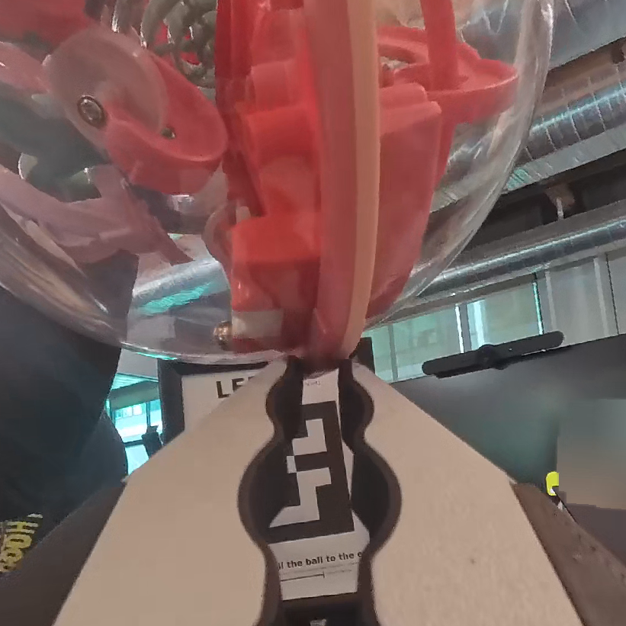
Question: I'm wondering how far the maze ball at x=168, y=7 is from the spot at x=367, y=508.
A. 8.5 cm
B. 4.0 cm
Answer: A

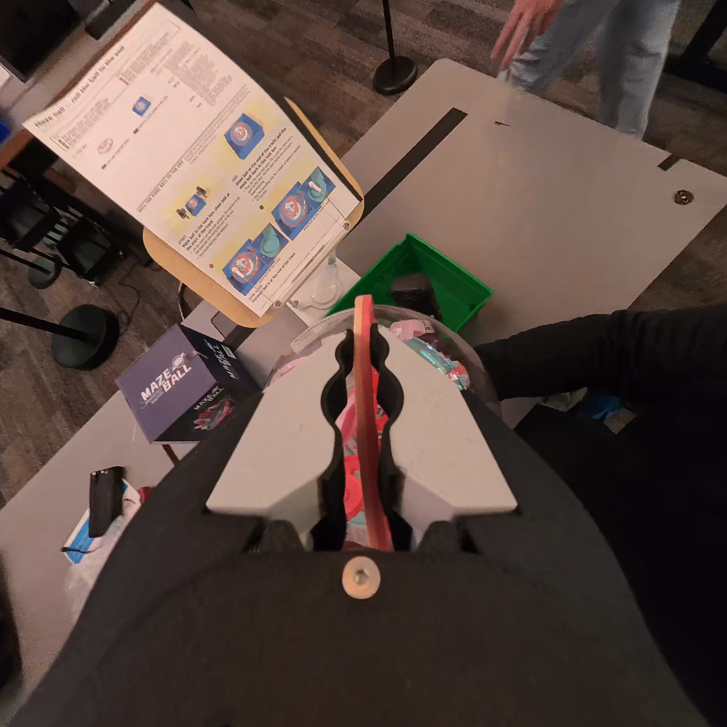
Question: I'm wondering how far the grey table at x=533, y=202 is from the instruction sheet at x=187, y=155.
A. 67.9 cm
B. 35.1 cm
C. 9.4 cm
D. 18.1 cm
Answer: A

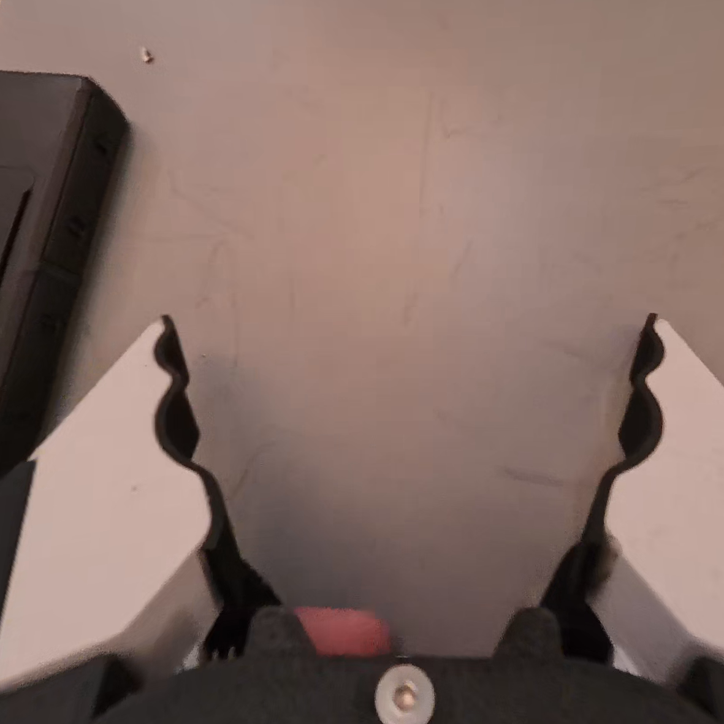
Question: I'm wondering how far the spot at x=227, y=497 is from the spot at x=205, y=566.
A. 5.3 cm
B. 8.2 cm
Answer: B

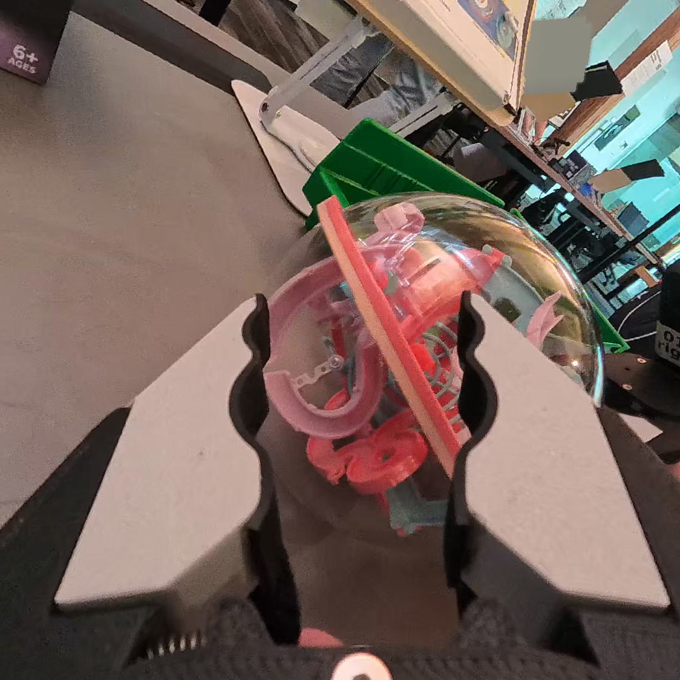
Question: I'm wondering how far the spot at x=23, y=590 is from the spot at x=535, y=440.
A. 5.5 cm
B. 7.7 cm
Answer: B

